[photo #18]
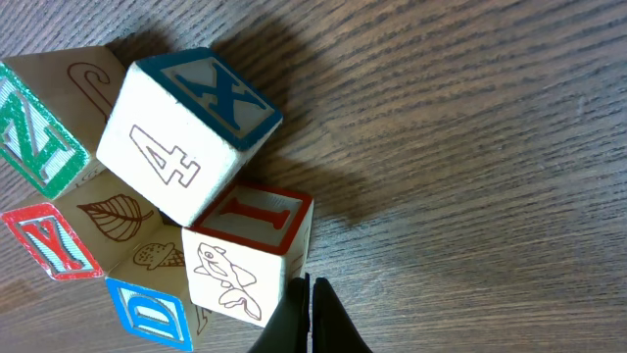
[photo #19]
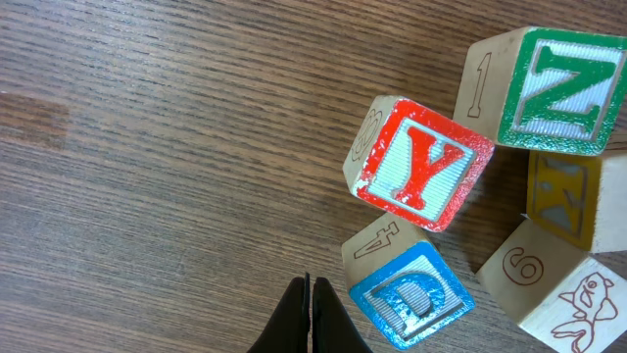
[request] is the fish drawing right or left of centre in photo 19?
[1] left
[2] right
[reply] [2]
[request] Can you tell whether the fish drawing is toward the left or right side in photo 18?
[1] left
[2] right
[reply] [1]
